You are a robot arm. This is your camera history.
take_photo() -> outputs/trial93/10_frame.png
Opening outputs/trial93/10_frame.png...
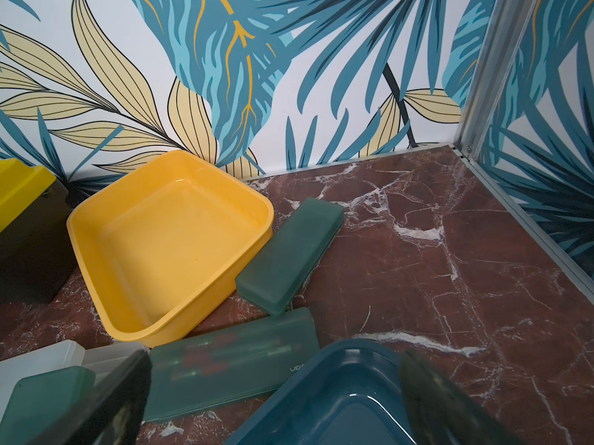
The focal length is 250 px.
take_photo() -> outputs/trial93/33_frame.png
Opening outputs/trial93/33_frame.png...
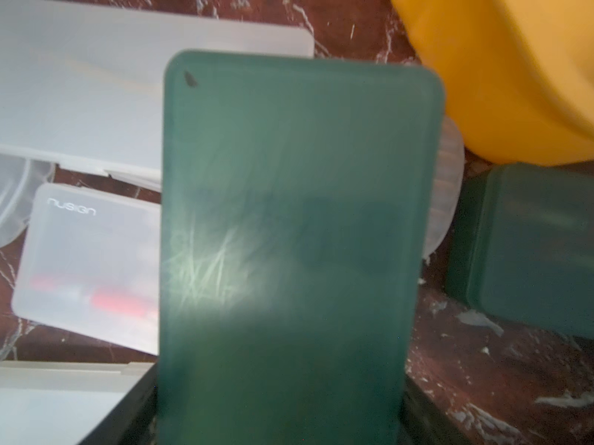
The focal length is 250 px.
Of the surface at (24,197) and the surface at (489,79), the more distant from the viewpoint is the surface at (24,197).
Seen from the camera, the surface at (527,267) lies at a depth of 0.13 meters.
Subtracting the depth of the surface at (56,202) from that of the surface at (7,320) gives 0.02 meters.
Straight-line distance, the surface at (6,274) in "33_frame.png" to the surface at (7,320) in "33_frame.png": 0.03 meters.
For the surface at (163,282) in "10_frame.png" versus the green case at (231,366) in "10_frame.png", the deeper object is the surface at (163,282) in "10_frame.png".
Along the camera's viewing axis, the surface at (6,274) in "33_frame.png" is 0.14 meters out.
